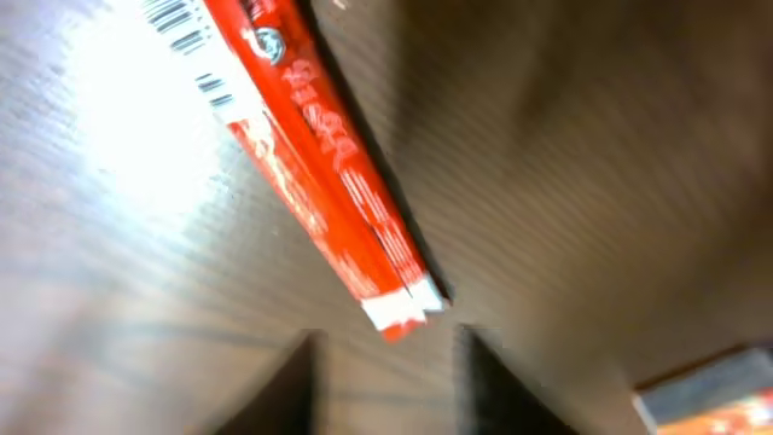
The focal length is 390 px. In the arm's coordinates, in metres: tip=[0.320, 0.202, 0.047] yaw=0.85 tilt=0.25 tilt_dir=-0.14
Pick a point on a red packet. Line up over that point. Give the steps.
Red packet: at (243, 41)
Where the gripper would land: (364, 243)
Offset right in the picture: about -0.026 m
Offset up in the picture: about 0.064 m
Picture right, in the arm's axes = (cos(yaw), sin(yaw)) = (cos(0.85), sin(0.85)) = (0.660, 0.751)
Picture up, in the arm's axes = (-sin(yaw), cos(yaw)) = (-0.751, 0.660)
Move = offset right * picture right + offset up * picture up = -0.026 * (0.660, 0.751) + 0.064 * (-0.751, 0.660) = (-0.065, 0.023) m
New position = tip + move = (0.320, 0.202) + (-0.065, 0.023) = (0.255, 0.225) m
Length of the move = sqrt((-0.065)^2 + 0.023^2) = 0.069 m
Lined up before the move (within 0.02 m)? 0.069 >= 0.02, so no
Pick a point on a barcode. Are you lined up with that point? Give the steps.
Barcode: at (178, 17)
Where the gripper would land: (364, 243)
Offset right in the picture: about -0.039 m
Offset up in the picture: about 0.068 m
Picture right, in the arm's axes = (cos(yaw), sin(yaw)) = (cos(0.85), sin(0.85)) = (0.660, 0.751)
Picture up, in the arm's axes = (-sin(yaw), cos(yaw)) = (-0.751, 0.660)
Move = offset right * picture right + offset up * picture up = -0.039 * (0.660, 0.751) + 0.068 * (-0.751, 0.660) = (-0.077, 0.016) m
New position = tip + move = (0.320, 0.202) + (-0.077, 0.016) = (0.243, 0.218) m
Length of the move = sqrt((-0.077)^2 + 0.016^2) = 0.079 m
Lined up (within 0.02 m)? 0.079 >= 0.02, so no
